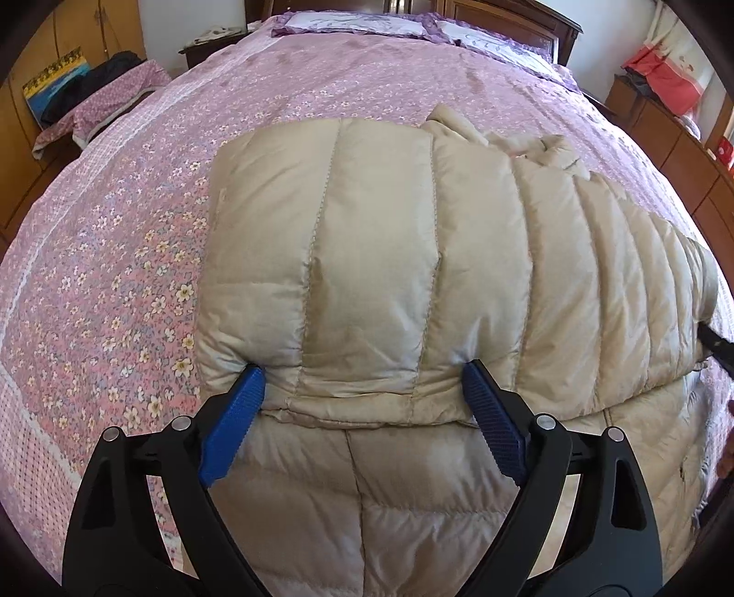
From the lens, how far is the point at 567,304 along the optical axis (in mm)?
100

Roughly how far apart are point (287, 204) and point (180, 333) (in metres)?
0.10

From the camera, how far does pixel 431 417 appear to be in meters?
0.10

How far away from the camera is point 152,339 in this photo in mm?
125

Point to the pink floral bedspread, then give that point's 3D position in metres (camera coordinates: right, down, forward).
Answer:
(138, 253), at (-0.166, -0.031, 0.155)

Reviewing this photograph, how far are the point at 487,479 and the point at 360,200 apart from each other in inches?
4.68

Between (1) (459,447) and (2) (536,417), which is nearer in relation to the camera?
(2) (536,417)

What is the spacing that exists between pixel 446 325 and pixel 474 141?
18.0cm

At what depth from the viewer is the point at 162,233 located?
16.6 cm

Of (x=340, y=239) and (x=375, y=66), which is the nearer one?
(x=340, y=239)

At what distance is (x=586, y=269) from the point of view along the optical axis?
0.331 ft

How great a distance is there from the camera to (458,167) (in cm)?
11.1

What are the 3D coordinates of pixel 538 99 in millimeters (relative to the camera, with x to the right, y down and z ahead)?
(431, -480, 458)

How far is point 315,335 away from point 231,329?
0.101 feet

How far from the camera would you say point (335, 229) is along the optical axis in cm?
9.4

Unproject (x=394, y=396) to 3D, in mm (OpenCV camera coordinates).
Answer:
(12, 38, 100)

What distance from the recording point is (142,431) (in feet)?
0.32
